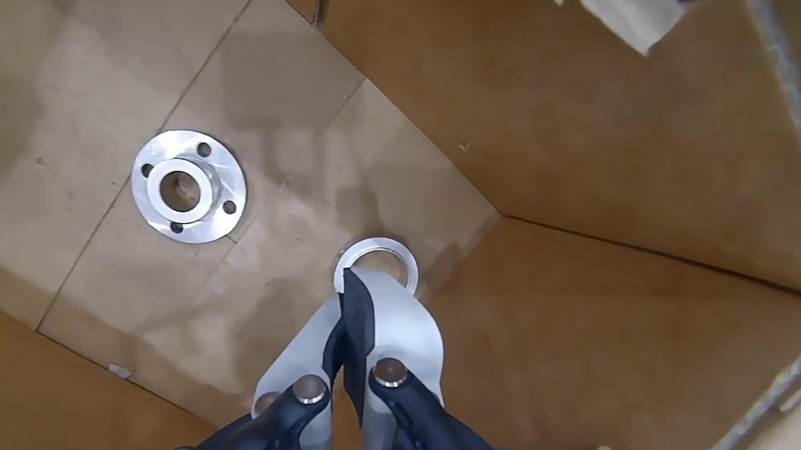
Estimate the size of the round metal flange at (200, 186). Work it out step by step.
Real span ≈ 5.7 cm
Edge pixels: (131, 186), (245, 186)
Apparent span = 245 - 131 = 114 px
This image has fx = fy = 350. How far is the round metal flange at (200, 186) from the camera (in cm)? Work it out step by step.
Distance from the camera = focal length × real span / apparent span = 350 × 5.7 / 114 = 17.5 cm
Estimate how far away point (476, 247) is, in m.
0.221
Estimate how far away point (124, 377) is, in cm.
21.3
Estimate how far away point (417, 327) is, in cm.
9.7
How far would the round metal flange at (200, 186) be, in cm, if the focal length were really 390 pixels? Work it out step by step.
Distance from the camera = focal length × real span / apparent span = 390 × 5.7 / 114 = 19.5 cm
